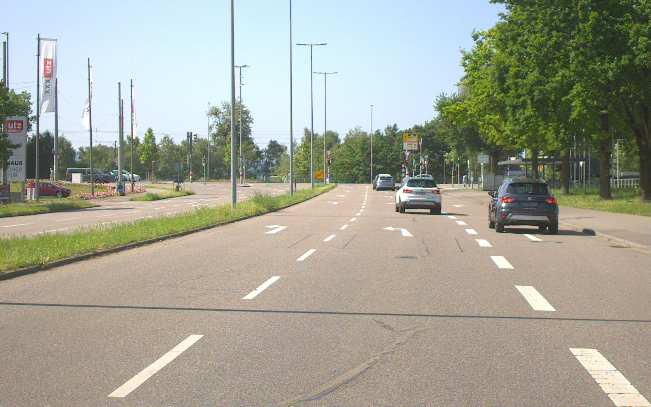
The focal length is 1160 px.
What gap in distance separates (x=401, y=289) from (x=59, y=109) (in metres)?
65.9

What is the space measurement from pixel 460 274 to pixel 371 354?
8.49m

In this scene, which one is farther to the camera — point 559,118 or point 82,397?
point 559,118

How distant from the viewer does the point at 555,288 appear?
16.2 meters

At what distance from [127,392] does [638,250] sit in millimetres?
18301

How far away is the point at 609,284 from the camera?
55.2ft

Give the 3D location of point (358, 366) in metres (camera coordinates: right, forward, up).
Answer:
(0.28, 9.39, -1.34)

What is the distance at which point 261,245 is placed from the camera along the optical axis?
76.7 ft

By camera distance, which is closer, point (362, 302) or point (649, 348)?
point (649, 348)

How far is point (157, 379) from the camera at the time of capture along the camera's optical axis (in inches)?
339

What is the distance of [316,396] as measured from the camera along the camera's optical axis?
824cm

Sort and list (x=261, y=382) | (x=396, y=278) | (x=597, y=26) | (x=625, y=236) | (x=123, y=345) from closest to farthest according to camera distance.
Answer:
(x=261, y=382) → (x=123, y=345) → (x=396, y=278) → (x=625, y=236) → (x=597, y=26)

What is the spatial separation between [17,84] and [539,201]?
143 ft

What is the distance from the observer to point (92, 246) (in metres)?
20.2

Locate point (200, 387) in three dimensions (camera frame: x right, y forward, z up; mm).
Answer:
(-898, 8461, -1358)

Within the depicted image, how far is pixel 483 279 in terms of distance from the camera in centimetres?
1724

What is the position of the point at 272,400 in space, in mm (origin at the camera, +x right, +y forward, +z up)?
(-349, 7979, -1372)

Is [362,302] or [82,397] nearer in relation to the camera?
[82,397]

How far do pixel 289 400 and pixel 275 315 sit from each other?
4575 mm

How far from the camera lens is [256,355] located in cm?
979

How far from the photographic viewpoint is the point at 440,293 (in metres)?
15.1

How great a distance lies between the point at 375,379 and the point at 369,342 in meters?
1.95

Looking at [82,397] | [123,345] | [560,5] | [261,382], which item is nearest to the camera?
[82,397]
